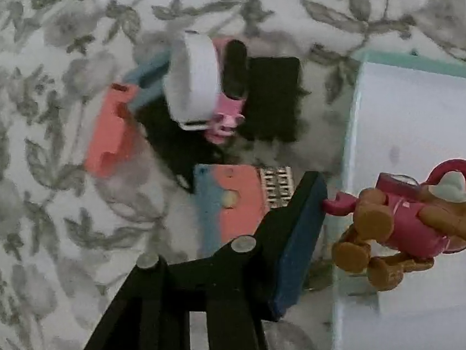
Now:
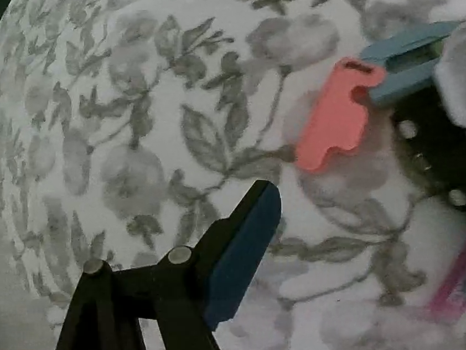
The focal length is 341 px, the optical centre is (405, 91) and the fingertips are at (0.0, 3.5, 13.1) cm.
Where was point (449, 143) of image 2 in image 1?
[187, 139]
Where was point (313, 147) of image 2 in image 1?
[94, 155]
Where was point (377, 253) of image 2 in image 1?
[150, 238]
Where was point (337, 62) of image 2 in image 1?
[108, 86]
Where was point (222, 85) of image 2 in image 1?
[48, 118]
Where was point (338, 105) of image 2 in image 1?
[107, 120]
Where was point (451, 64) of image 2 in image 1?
[174, 73]
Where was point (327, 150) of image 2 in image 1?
[102, 156]
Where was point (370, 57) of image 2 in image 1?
[130, 79]
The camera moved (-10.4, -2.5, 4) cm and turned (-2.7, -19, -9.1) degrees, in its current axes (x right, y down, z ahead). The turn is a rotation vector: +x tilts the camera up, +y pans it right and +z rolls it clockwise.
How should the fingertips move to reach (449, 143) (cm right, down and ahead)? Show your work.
Match in image 1: (187, 139)
Lens distortion: too large to triangulate
Depth by eye ≈ 17.1 cm
Right of the camera = (x − centre x) × depth / focal length = (449 − 405) × 17.1 / 341 = 2.2 cm
Down from the camera = (y − centre y) × depth / focal length = (143 − 91) × 17.1 / 341 = 2.6 cm
Offset = (right, down, depth) − fingertips = (2.2, 2.6, 17.1) − (0.0, 3.5, 13.1) = (2.2, -0.9, 4.0) cm
Between the fingers? no
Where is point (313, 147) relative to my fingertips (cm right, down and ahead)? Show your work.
Match in image 1: (94, 155)
Lens distortion: too large to triangulate
Depth by eye ≈ 17.8 cm
Right of the camera ≈ -5.0 cm
Down from the camera ≈ 3.1 cm
Offset = (right, down, depth) − fingertips = (-5.0, 3.1, 17.8) − (0.0, 3.5, 13.1) = (-5.0, -0.4, 4.7) cm
Between the fingers? no
